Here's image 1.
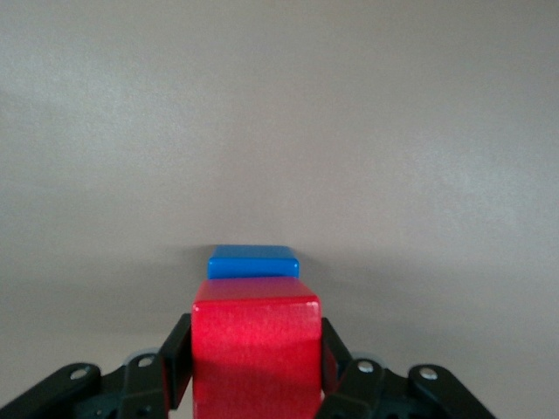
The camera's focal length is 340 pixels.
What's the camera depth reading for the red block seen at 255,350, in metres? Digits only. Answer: 0.135
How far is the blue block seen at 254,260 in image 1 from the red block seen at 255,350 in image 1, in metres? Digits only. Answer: 0.057
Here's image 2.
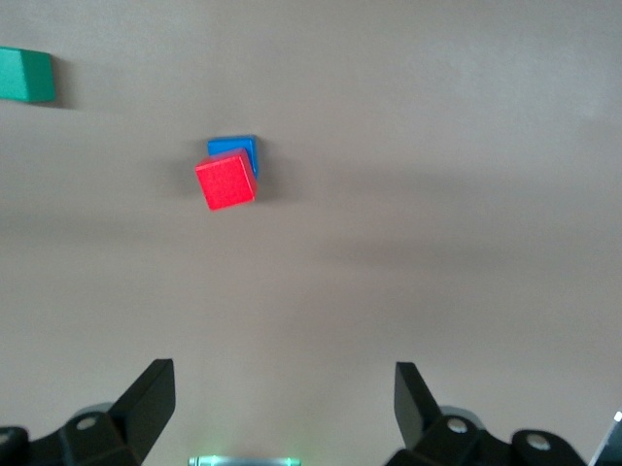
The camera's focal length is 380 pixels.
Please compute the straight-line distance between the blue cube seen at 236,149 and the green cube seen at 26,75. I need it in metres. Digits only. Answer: 0.218
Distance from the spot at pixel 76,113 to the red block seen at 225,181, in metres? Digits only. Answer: 0.212
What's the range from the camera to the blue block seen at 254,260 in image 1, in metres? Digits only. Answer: 0.184
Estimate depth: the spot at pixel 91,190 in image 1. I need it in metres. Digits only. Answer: 0.214
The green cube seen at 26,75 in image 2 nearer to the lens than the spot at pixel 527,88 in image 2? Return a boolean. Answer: true
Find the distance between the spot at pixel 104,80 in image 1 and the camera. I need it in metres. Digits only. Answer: 0.211
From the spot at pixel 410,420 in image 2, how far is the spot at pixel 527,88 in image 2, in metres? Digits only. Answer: 0.479
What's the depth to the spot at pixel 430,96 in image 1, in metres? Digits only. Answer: 0.234
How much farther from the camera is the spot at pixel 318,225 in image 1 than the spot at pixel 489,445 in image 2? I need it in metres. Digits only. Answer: 0.129
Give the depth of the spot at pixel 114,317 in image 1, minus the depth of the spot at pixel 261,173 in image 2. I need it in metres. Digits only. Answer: -0.255
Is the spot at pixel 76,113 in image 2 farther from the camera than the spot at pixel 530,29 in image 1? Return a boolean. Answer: true
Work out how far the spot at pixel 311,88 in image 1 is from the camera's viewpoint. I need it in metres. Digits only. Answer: 0.225
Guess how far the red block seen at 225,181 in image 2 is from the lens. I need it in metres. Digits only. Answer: 0.382
